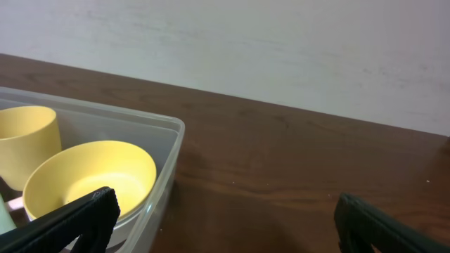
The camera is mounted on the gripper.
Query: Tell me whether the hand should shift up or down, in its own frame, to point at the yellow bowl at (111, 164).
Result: Down
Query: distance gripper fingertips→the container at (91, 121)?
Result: Approx. 257 millimeters
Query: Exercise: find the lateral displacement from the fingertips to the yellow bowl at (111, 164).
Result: 140 millimeters left
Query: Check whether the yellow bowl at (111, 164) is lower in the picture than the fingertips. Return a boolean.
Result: False
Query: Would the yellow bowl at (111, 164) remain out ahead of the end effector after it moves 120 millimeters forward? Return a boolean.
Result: True
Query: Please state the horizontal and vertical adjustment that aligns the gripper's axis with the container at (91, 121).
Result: 167 millimeters left / 44 millimeters down
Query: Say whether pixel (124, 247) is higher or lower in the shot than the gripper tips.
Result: Lower
